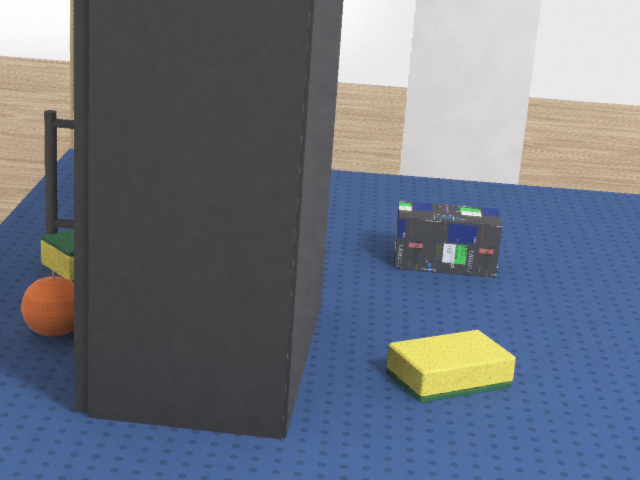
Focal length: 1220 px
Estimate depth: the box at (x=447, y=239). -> about 1.55m
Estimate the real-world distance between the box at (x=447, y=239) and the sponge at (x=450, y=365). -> about 0.35m
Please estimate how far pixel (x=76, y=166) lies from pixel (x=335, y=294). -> about 0.48m
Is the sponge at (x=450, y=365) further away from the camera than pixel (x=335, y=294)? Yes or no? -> no
